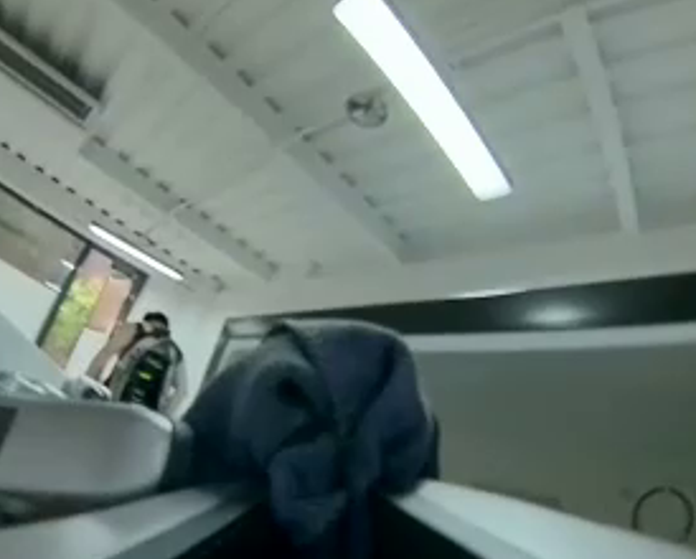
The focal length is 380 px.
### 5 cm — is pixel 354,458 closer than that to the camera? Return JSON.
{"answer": false}

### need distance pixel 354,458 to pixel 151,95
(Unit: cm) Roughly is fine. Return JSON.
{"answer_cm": 302}

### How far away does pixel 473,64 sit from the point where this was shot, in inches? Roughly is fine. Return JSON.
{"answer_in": 66}

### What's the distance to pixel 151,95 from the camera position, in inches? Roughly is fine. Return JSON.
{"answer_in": 94}

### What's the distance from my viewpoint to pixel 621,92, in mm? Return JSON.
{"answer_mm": 1514}

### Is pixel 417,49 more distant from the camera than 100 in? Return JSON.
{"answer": false}

